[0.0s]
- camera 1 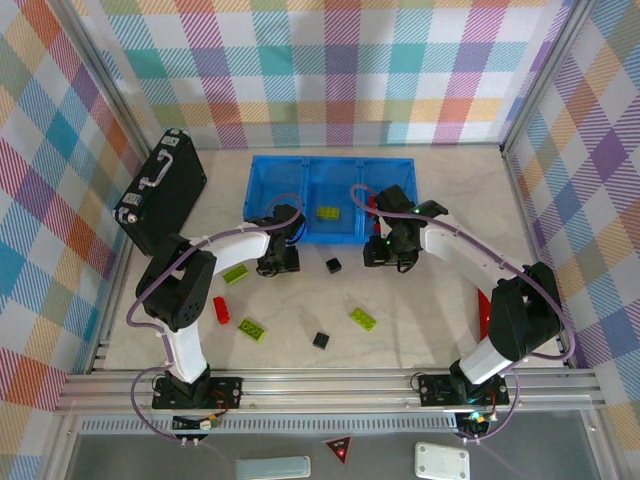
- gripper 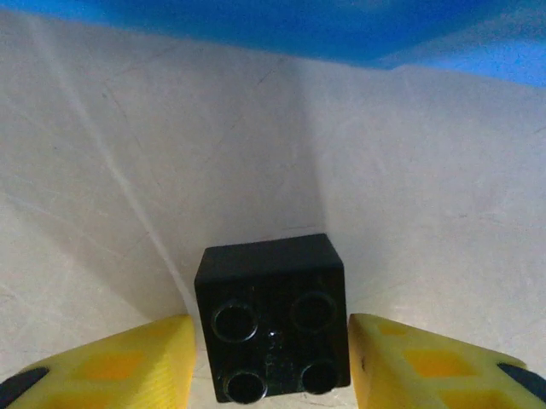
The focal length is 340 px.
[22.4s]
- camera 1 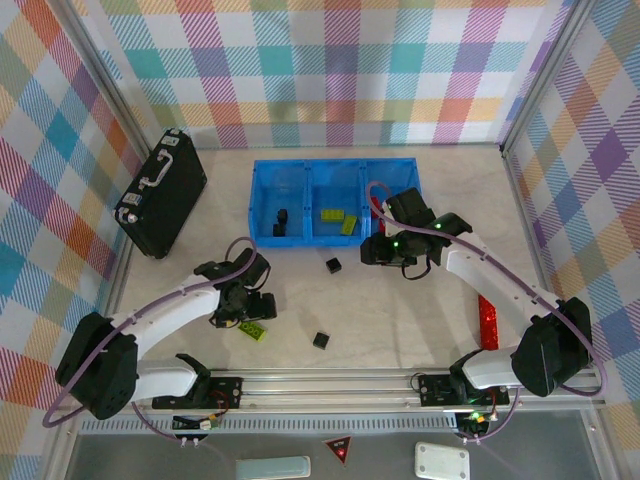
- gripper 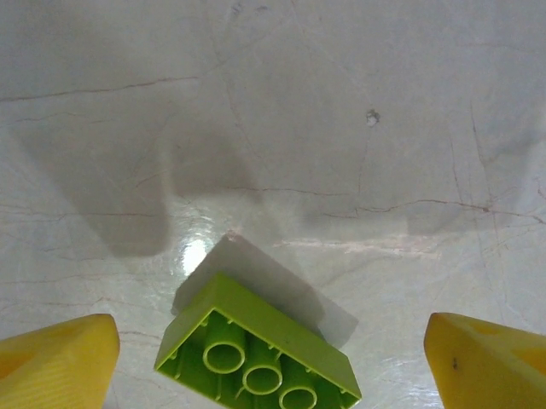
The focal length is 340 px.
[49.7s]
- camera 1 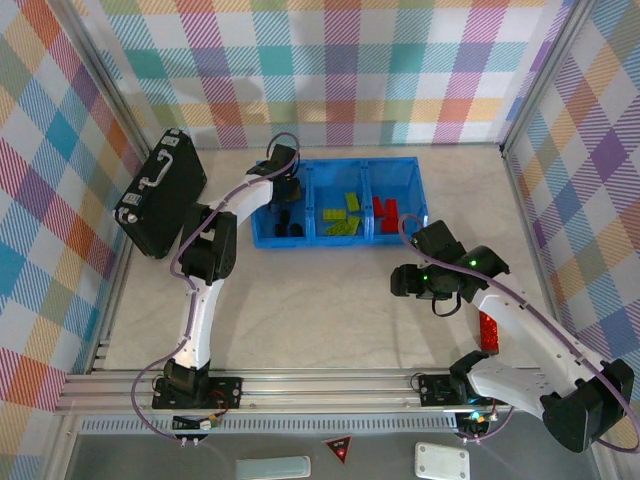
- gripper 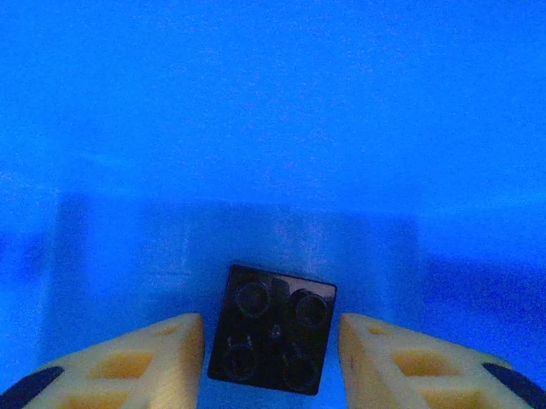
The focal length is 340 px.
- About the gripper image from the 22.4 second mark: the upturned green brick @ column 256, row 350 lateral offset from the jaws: 0.5 centimetres to the left
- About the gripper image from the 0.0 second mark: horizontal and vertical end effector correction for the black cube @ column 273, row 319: 0.0 centimetres to the right and 1.8 centimetres up
